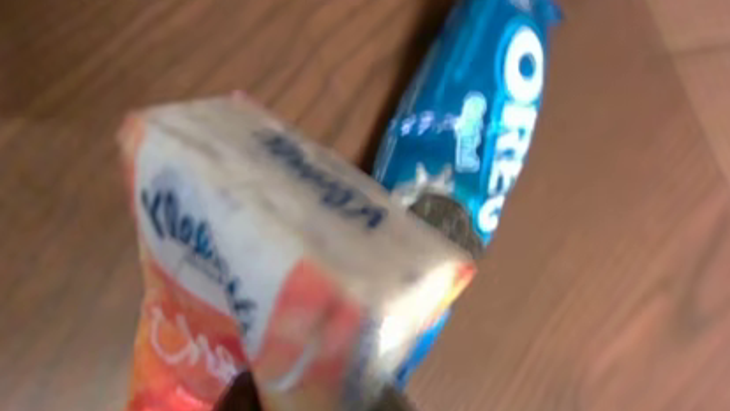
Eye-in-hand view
Work out which of pixel (722, 279) and pixel (2, 212) is closer to the camera.
=> pixel (2, 212)
Need depth of pixel (327, 351) from the camera. Use mm. Digits only.
=> 71
How far is pixel (633, 182) from me, looking through this camera? Use mm. Digits only.
=> 344
What's the z-distance of pixel (402, 256) from the camera? Use mm. Digits only.
=> 78
Camera distance of pixel (208, 219)? Use mm. Digits only.
=> 82
Roughly how far is pixel (385, 226) from pixel (327, 351) in the actual scene? Use mm. Digits only.
=> 21
What's the depth of pixel (385, 226) in this frame? Use mm. Digits only.
=> 83
